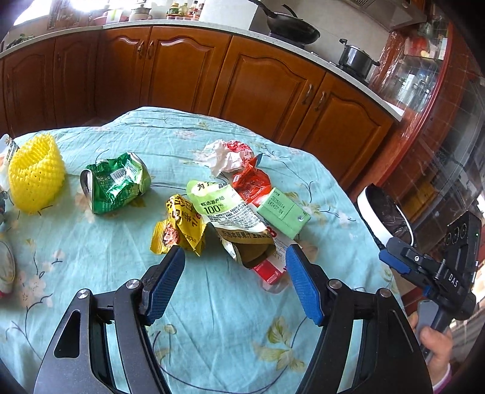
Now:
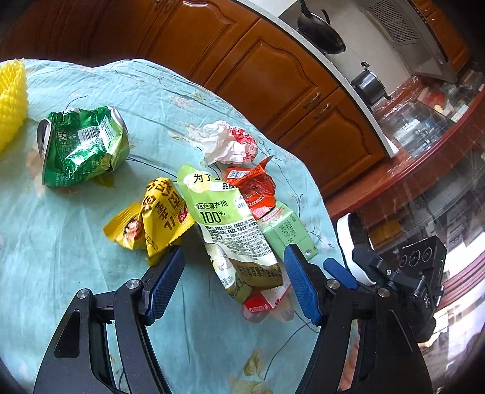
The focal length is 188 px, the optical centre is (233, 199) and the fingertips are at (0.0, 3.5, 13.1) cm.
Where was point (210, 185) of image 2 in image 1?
[210, 188]
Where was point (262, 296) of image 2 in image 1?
[269, 263]
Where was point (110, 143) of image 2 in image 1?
[135, 176]
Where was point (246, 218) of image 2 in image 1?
[238, 203]
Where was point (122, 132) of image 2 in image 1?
[142, 167]
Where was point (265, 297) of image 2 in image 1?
[272, 264]
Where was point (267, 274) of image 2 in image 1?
[258, 238]
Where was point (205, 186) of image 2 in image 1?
[206, 190]
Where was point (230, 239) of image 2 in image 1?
[228, 220]
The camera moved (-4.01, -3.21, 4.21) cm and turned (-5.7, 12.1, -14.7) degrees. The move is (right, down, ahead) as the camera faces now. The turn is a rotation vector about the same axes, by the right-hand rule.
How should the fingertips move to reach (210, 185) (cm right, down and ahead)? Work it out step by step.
In image 1: (210, 188)
Lens distortion: small
Corrected for the turn = (210, 188) rotated by (5.7, -12.1, 14.7) degrees = (174, 157)
Disparity in x = 174 - 210 = -36 px
Pixels from centre = 174 - 233 = -59 px
Depth = (focal length * move right - pixels from centre * move ahead) / disparity = (188 * (-4.01) - (-59) * 4.21) / (-36) = (-753.88 - (-248.39)) / (-36) = -505.49 / (-36) = 14.0 cm
Right of the camera = (x - centre x) * depth / focal length = (210 - 233) * 14.0 / 188 = -1.7 cm
Down from the camera = (y - centre y) * depth / focal length = (185 - 199) * 14.0 / 188 = -1.0 cm
From the fingertips = (right, down, depth) - fingertips = (-1.7, -1.0, 14.0) - (0.0, 3.5, 13.1) = (-1.7, -4.5, 0.9) cm
Between the fingers? no
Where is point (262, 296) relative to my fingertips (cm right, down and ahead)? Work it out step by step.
In image 1: (269, 263)
Lens distortion: too large to triangulate
Estimated depth ~ 13.8 cm
Right of the camera ~ 2.4 cm
Down from the camera ~ 8.0 cm
From the fingertips = (right, down, depth) - fingertips = (2.4, 8.0, 13.8) - (0.0, 3.5, 13.1) = (2.4, 4.5, 0.7) cm
Between the fingers? no
